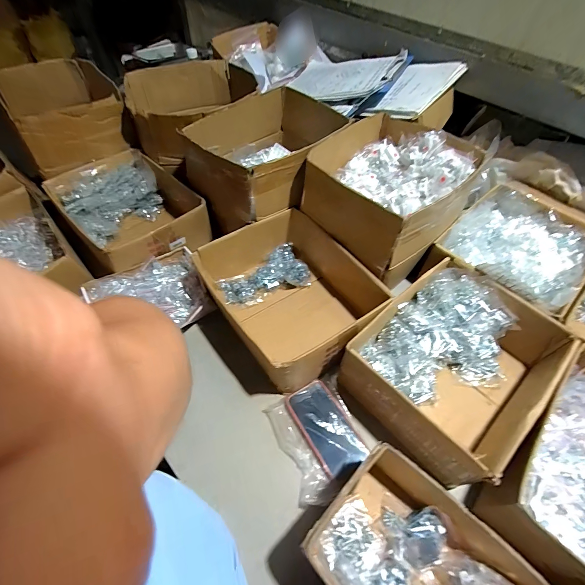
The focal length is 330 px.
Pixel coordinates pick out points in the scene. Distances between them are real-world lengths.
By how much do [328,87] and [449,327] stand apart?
2.204 ft

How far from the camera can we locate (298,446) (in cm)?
53.8

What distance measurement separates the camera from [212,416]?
0.588 meters

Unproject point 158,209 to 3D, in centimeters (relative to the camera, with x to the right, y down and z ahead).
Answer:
(-36.4, -22.4, 89.0)

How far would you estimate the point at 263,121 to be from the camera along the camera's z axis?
85.8cm

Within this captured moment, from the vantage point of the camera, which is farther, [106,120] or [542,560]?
[106,120]

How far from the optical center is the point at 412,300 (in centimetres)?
62.7

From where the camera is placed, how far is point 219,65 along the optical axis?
37.11 inches

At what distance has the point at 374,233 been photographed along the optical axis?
601mm

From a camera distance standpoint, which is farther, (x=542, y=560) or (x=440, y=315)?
(x=440, y=315)

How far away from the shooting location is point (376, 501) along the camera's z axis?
464 millimetres

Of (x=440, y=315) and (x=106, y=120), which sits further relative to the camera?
(x=106, y=120)

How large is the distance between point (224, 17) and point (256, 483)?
167.9cm

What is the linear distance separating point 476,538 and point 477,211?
0.632m

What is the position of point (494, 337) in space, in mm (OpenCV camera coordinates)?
(386, 87, 628)

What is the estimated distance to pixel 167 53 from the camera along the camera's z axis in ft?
4.958

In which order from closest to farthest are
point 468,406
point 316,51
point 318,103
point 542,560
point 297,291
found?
point 542,560, point 468,406, point 297,291, point 318,103, point 316,51

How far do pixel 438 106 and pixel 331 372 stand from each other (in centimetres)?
65.5

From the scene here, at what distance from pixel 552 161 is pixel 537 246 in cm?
21.7

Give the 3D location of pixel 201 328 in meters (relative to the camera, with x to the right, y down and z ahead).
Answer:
(-0.188, 0.074, 0.682)

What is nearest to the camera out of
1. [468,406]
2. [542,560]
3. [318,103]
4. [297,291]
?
[542,560]

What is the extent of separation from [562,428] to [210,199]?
33.11 inches

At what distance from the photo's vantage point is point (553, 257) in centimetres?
72.6
